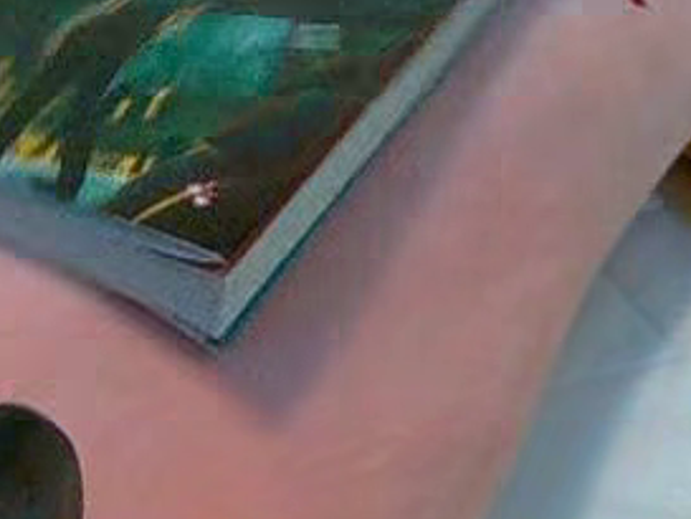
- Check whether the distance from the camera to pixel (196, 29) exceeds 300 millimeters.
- no
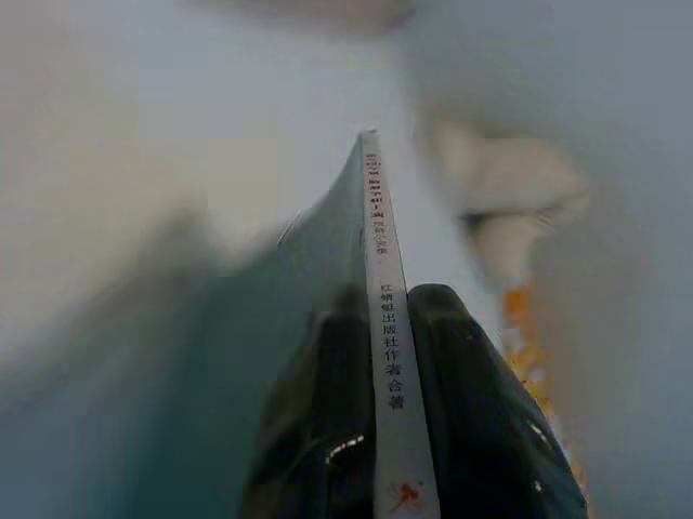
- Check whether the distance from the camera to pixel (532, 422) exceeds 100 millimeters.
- no
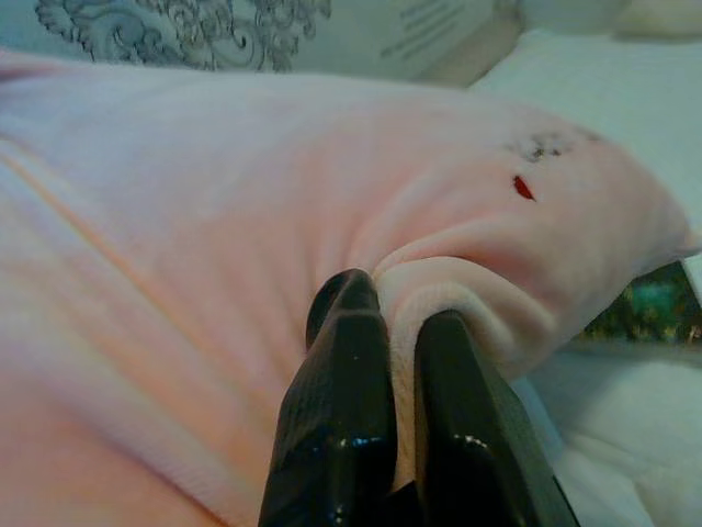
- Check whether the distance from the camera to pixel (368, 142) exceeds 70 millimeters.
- yes
